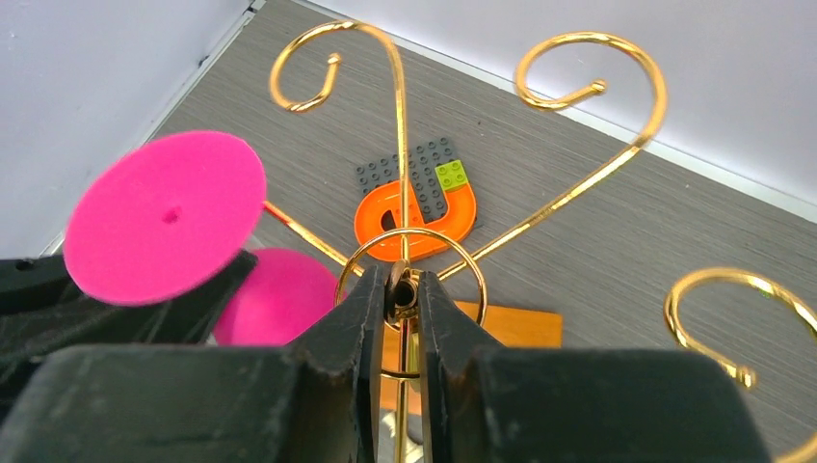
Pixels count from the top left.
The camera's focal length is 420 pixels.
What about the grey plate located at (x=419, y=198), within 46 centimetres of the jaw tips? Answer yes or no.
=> Yes.
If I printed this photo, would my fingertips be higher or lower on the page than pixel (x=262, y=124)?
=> Lower.
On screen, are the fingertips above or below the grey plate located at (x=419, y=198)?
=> Below.
